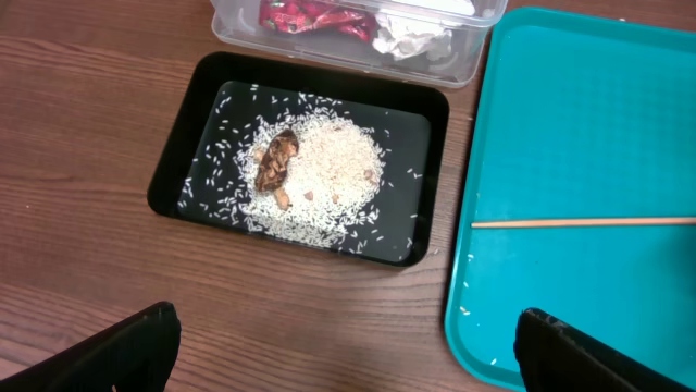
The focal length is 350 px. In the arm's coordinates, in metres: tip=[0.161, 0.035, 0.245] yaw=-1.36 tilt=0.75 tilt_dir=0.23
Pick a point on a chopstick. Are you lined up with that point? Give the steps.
Chopstick: pixel (603, 221)
Spot straight below the gripper: (351, 310)
Offset right in the image ≈ 0.252 m
Offset up in the image ≈ 0.088 m
Image right, in the arm's axes = (cos(yaw), sin(yaw)) = (cos(-1.36), sin(-1.36)) = (0.209, -0.978)
Image up, in the arm's axes = (-sin(yaw), cos(yaw)) = (0.978, 0.209)
Move = offset right × image right + offset up × image up = 0.252 × (0.209, -0.978) + 0.088 × (0.978, 0.209) = (0.139, -0.228) m
New position = tip + move = (0.161, 0.035) + (0.139, -0.228) = (0.300, -0.193) m
Length of the move = √(0.139² + (-0.228)²) = 0.267 m
Lined up (within 0.02 m)? 0.267 ≥ 0.02, so no
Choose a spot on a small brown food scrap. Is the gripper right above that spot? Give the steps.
Small brown food scrap: pixel (284, 147)
Spot straight below the gripper: (351, 310)
Offset right in the image ≈ -0.071 m
Offset up in the image ≈ 0.160 m
Image right, in the arm's axes = (cos(yaw), sin(yaw)) = (cos(-1.36), sin(-1.36)) = (0.209, -0.978)
Image up, in the arm's axes = (-sin(yaw), cos(yaw)) = (0.978, 0.209)
Move = offset right × image right + offset up × image up = -0.071 × (0.209, -0.978) + 0.160 × (0.978, 0.209) = (0.142, 0.103) m
New position = tip + move = (0.161, 0.035) + (0.142, 0.103) = (0.303, 0.138) m
Length of the move = √(0.142² + 0.103²) = 0.175 m
Lined up (within 0.02 m)? 0.175 ≥ 0.02, so no
